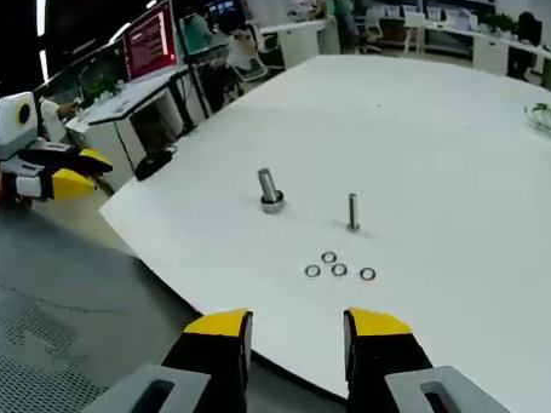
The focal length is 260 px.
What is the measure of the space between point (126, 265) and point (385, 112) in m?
0.64

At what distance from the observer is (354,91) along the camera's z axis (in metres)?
0.68

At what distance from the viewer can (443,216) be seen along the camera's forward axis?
299 millimetres

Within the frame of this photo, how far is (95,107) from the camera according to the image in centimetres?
240.9

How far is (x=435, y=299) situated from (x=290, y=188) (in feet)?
0.91

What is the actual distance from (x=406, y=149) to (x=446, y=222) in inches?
7.26

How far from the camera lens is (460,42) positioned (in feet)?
10.01

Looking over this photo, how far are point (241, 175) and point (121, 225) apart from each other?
276 millimetres

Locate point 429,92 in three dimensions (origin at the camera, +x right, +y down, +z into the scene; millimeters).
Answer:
(443, -329, 593)

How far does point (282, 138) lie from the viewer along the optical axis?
55.0 centimetres

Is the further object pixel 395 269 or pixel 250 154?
pixel 250 154

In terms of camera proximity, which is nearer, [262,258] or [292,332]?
[292,332]

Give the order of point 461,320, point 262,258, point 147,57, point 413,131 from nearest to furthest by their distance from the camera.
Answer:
point 461,320, point 262,258, point 413,131, point 147,57

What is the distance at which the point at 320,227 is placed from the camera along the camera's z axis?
1.132 ft

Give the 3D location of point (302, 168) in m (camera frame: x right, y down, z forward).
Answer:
(0.047, -0.067, 0.450)

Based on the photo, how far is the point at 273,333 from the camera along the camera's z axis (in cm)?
25.2

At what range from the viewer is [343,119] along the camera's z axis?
55.6cm

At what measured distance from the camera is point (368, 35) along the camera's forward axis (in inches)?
150.44

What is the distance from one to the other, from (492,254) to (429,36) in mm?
5263

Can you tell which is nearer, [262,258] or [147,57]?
[262,258]

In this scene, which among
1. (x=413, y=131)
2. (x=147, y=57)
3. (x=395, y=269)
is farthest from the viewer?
(x=147, y=57)

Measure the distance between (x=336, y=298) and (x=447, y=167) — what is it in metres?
0.30

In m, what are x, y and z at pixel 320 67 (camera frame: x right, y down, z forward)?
(0.183, -0.584, 0.953)
